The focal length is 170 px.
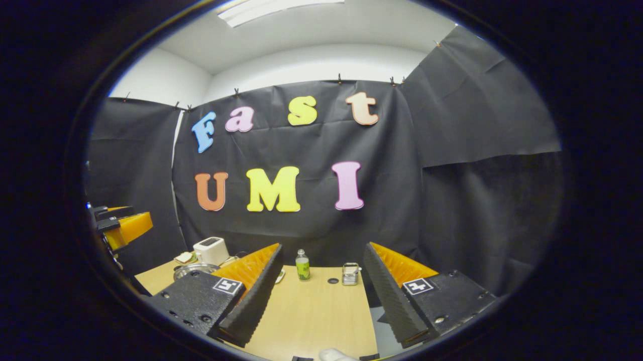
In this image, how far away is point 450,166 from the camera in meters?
0.626

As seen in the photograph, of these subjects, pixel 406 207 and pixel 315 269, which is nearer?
pixel 315 269

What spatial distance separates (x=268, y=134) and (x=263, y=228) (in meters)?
0.723

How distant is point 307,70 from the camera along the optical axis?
1042mm

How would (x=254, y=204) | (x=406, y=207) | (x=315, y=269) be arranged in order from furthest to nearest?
(x=254, y=204)
(x=406, y=207)
(x=315, y=269)

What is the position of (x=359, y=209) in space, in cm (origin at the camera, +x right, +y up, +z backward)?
(22.0, -16.7, -93.8)

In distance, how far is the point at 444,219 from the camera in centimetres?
65.1

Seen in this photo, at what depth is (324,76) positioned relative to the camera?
1021 mm

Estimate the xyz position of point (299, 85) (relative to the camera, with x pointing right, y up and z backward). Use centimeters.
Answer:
(-18.5, 86.6, -100.7)

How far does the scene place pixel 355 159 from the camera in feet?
3.107

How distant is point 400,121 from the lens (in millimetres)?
914

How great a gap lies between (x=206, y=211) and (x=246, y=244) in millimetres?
430

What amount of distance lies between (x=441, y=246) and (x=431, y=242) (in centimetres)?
9.5

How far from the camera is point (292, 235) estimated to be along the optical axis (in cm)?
95.8

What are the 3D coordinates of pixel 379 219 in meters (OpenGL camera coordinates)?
(0.342, -0.243, -0.925)

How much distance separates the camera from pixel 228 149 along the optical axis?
1.005 m

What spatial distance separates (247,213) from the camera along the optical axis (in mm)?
984

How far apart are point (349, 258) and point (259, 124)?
1212 mm

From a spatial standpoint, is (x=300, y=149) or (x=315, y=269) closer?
(x=315, y=269)

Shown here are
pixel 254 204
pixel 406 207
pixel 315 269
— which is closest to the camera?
pixel 315 269

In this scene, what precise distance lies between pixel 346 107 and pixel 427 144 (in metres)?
0.592

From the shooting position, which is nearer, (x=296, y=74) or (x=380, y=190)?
(x=380, y=190)

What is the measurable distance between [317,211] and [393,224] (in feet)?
1.582
